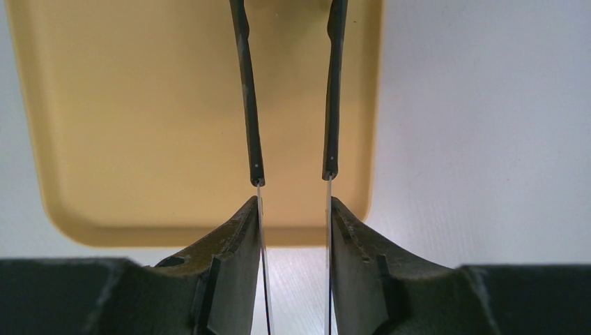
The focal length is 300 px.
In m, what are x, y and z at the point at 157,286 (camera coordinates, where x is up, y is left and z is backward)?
(-0.016, 0.019, -0.041)

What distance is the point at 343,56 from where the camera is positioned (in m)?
0.197

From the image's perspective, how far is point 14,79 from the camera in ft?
0.630

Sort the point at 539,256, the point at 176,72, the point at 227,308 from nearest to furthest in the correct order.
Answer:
the point at 227,308 → the point at 176,72 → the point at 539,256

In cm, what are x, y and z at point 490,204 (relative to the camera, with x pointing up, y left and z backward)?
(-2.9, -14.8, -23.0)

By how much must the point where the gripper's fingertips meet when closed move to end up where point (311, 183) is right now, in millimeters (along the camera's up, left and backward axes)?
(6, -11, -66)

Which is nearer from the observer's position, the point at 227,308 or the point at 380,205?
the point at 227,308

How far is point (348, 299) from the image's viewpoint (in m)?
0.084

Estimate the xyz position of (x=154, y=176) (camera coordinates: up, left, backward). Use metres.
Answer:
(-0.006, 0.100, -0.209)

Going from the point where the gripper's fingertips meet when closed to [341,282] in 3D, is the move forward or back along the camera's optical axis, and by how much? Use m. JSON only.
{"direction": "back", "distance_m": 0.053}

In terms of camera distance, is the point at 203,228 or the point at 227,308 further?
the point at 203,228

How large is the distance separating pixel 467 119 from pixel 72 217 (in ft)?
0.952

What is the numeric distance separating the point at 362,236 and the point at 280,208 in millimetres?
128

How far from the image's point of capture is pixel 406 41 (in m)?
0.197

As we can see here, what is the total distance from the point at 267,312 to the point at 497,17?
10.65 inches

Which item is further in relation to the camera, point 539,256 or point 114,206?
point 539,256

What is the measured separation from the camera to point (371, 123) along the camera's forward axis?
20.7 centimetres

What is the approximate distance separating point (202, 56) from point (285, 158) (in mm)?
86

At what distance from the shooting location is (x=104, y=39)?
18.7 cm

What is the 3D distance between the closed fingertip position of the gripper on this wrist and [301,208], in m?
0.071

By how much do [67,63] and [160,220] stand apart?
0.385ft

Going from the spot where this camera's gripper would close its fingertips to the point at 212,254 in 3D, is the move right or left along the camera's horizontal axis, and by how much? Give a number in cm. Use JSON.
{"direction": "left", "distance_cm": 2.1}

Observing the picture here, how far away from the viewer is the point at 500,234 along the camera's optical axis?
23.7 centimetres

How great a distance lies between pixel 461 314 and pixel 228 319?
0.175 ft

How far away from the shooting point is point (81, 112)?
196mm

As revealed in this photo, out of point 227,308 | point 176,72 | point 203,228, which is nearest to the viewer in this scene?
point 227,308

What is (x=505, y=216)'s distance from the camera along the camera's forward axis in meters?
0.233
